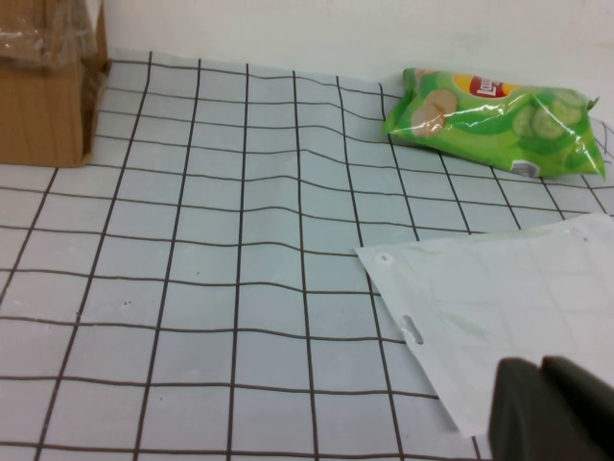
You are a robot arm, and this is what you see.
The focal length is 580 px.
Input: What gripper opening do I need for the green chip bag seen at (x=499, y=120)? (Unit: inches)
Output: about 3.4 in
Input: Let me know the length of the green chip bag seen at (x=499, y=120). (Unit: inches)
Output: about 8.2 in
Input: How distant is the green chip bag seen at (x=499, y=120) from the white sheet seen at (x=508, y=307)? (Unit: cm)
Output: about 23.8 cm
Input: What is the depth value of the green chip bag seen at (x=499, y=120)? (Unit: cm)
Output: about 61.7 cm
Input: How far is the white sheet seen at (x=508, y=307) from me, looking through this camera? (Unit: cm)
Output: about 46.8 cm
